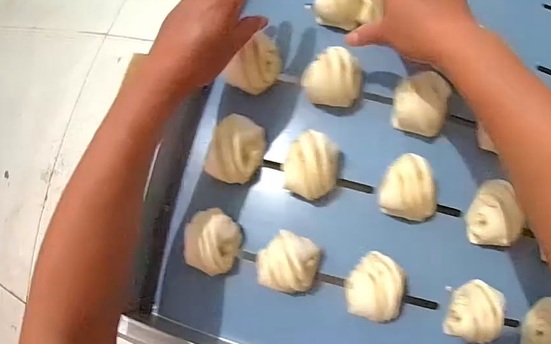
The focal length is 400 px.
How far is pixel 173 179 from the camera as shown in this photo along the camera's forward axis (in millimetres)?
426

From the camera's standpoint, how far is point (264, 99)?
433 millimetres

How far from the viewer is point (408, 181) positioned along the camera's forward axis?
33.4 cm

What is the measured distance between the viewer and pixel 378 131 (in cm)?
40.3

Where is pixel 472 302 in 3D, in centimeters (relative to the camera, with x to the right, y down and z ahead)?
(17.2, 11.5, 31.2)

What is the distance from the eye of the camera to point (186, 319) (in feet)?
1.32

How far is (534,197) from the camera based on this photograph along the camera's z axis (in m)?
0.21

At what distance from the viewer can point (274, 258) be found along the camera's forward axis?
351mm

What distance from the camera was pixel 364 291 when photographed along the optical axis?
331mm

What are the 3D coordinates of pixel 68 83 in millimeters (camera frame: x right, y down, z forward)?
(-473, -205, 804)

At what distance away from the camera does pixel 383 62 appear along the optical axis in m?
0.41
